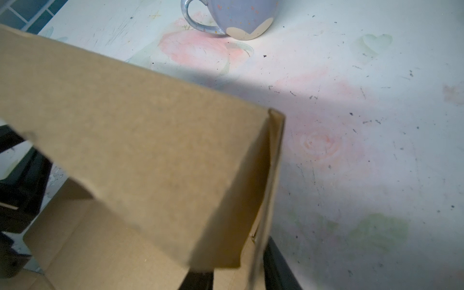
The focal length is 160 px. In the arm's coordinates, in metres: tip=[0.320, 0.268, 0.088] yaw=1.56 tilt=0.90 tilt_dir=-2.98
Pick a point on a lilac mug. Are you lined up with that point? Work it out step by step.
Lilac mug: pixel (243, 18)
Going straight down, the gripper lands at: (250, 238)
Error right in the image: about 0.008 m, after correcting for the viewing angle (in raw pixels, the point is left of the landing spot)
Error up in the image: about 0.241 m
Image right, in the arm's axes = (cos(yaw), sin(yaw)) = (cos(1.56), sin(1.56)) = (0.011, 1.000)
Image up, in the arm's axes = (-sin(yaw), cos(yaw)) = (-1.000, 0.011)
Move = error right * image right + error up * image up = 0.008 * (0.011, 1.000) + 0.241 * (-1.000, 0.011) = (-0.241, 0.011) m
Goal = tip + move = (0.320, 0.268) + (-0.241, 0.011) = (0.079, 0.279) m
Length of the move = sqrt((-0.241)^2 + 0.011^2) = 0.241 m
Lined up (within 0.02 m)? 0.241 >= 0.02, so no
